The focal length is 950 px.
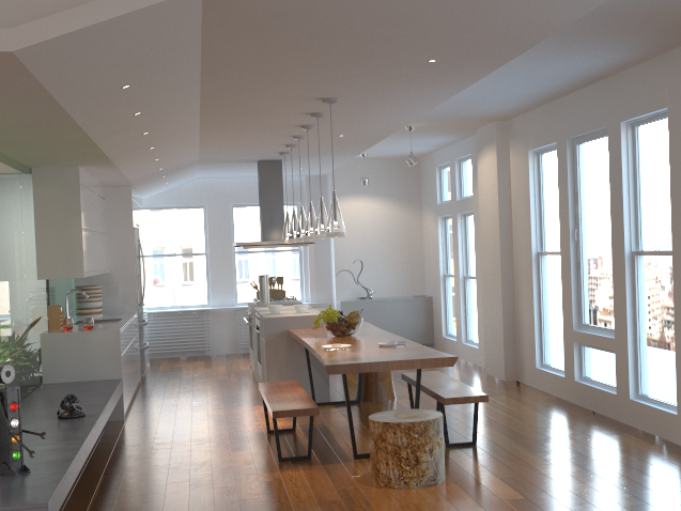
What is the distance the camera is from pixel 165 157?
9.42 metres

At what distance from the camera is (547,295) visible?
9008 mm

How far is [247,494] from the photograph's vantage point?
18.7ft

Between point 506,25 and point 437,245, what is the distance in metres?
8.23

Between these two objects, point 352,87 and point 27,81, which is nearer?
point 27,81

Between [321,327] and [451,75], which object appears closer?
[451,75]

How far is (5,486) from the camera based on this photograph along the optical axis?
465 cm

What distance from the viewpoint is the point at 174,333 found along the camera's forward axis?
538 inches

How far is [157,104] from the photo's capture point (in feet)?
20.4

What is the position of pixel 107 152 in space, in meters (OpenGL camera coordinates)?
(-1.81, 0.80, -7.54)

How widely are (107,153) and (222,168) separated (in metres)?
4.54

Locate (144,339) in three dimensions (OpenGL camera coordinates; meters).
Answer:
(-2.48, -1.07, -12.24)

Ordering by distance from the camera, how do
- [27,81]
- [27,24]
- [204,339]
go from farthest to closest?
[204,339] → [27,81] → [27,24]

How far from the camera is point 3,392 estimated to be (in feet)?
16.1

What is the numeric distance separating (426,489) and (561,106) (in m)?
4.07

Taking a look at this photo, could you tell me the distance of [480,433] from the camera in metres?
7.15

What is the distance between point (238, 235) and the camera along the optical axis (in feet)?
45.7

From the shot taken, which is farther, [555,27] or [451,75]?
[451,75]

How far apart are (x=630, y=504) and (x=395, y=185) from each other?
8.90m

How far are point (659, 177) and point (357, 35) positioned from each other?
3.03 meters

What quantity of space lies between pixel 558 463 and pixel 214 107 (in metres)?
3.52

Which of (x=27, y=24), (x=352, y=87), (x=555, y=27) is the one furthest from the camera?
(x=352, y=87)

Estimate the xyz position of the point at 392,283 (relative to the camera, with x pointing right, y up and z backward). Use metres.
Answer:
(0.76, -0.41, -13.59)
